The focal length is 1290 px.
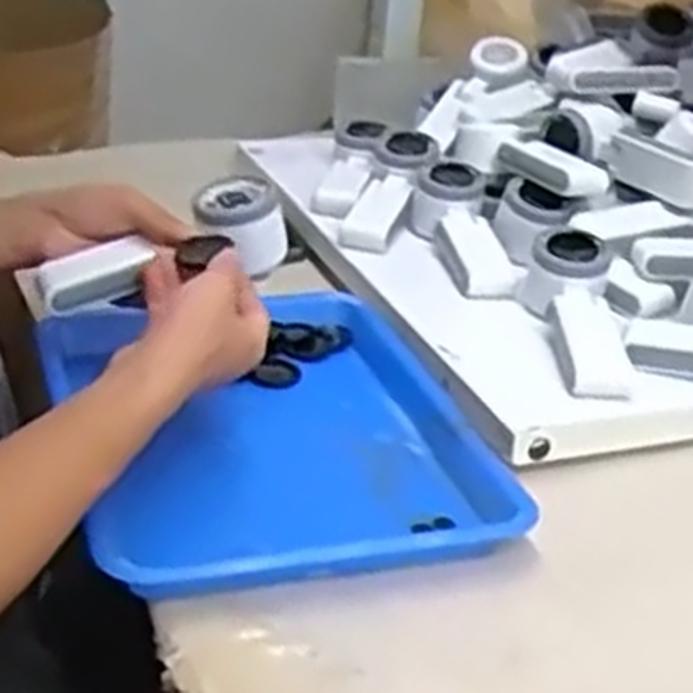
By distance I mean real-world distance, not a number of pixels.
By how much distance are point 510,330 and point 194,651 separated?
0.38 metres

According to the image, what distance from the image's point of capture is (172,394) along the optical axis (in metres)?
0.69

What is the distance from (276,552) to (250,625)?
5.1 cm

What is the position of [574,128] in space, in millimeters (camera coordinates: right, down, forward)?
(200, -191, 1114)

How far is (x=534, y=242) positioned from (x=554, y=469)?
0.22 metres

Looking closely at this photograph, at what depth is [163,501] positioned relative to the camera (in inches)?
28.28

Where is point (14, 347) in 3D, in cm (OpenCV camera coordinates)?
(-24.4, 0.0, 95.1)

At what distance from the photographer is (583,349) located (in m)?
0.88

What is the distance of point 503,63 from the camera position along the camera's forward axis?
128.3 cm

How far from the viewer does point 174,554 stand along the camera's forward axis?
0.69 meters

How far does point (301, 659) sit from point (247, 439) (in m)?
0.18

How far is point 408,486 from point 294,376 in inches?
5.89

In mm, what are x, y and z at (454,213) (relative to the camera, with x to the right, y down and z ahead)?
(90, -112, 1072)

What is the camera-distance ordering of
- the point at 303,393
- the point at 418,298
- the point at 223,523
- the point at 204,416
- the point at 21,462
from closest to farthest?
the point at 21,462
the point at 223,523
the point at 204,416
the point at 303,393
the point at 418,298

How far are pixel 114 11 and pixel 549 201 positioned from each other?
1.55 metres

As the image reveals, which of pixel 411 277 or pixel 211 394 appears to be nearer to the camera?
pixel 211 394

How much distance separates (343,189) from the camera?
3.760 feet

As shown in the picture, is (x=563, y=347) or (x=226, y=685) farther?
(x=563, y=347)

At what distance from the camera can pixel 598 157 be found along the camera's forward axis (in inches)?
43.13

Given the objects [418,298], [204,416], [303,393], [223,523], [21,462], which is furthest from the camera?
[418,298]

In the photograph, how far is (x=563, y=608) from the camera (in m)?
0.70

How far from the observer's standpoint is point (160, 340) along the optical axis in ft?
2.31

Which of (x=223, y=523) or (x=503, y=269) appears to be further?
(x=503, y=269)
